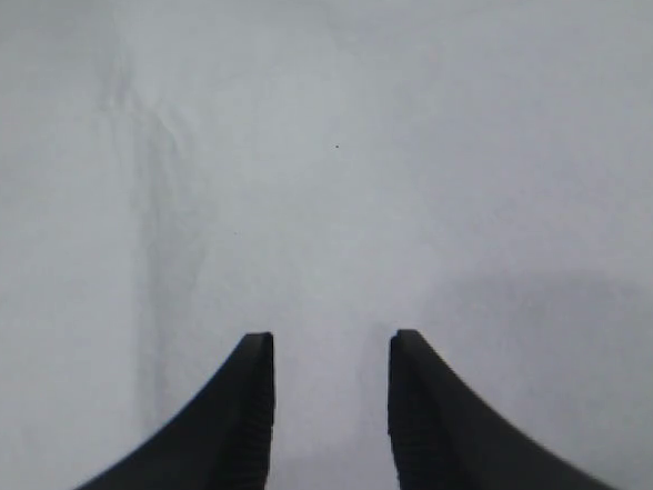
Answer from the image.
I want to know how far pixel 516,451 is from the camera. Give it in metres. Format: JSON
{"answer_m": 0.075}
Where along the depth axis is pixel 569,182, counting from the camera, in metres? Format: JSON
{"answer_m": 0.236}
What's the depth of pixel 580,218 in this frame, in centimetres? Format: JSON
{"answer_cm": 22.5}
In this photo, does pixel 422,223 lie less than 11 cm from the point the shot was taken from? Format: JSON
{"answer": false}
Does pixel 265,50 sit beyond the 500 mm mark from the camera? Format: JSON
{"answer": false}
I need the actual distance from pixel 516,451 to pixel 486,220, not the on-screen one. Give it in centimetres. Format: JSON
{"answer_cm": 16.6}
